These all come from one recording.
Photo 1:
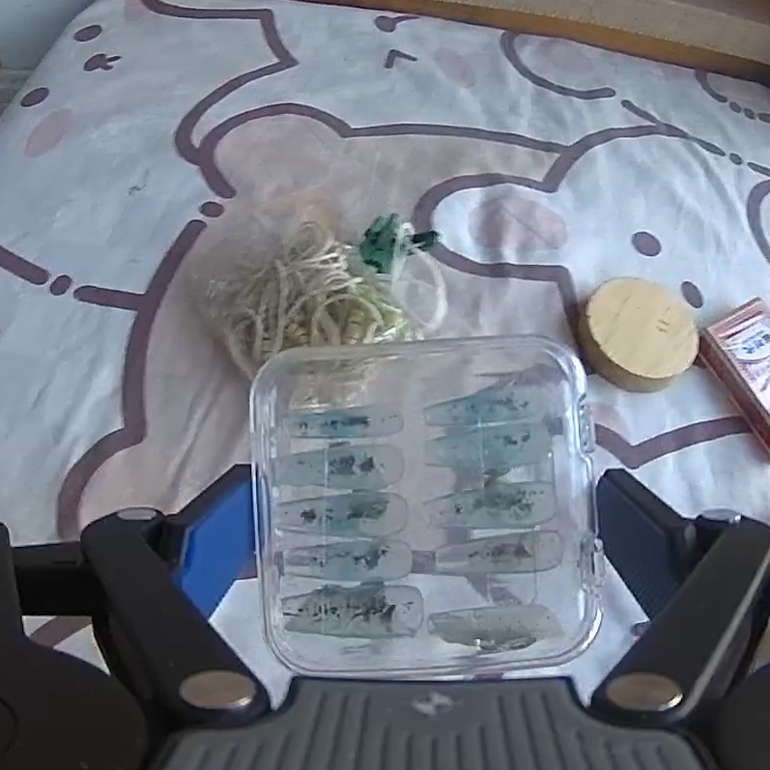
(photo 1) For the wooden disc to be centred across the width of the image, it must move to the left.
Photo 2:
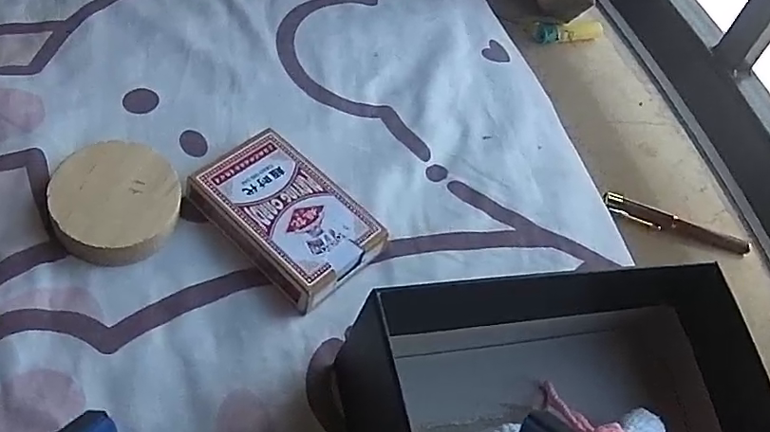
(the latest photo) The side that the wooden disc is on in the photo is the left.
